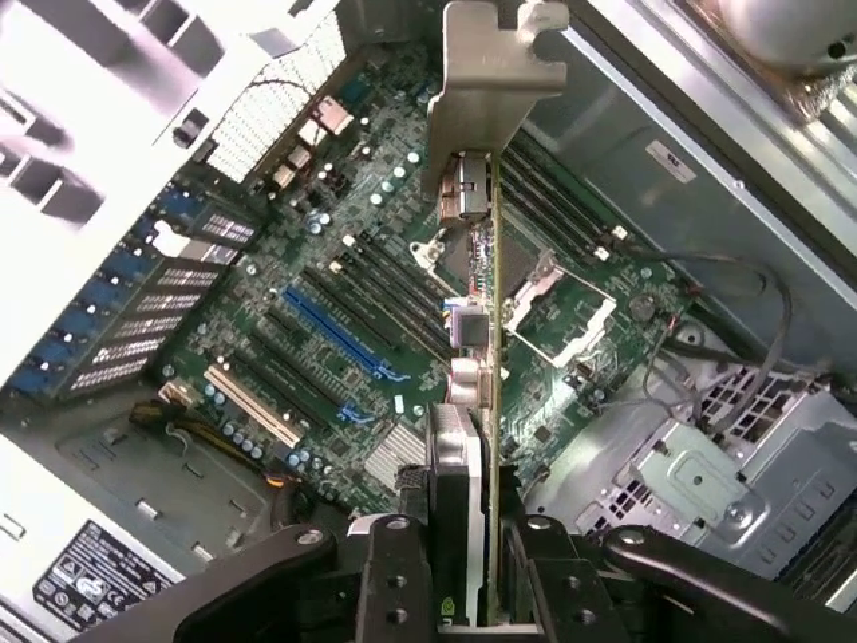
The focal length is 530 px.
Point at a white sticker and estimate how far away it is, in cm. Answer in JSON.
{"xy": [670, 158], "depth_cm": 28.6}
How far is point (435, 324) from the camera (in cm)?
39.8
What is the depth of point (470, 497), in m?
0.121
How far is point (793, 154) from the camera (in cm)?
42.9
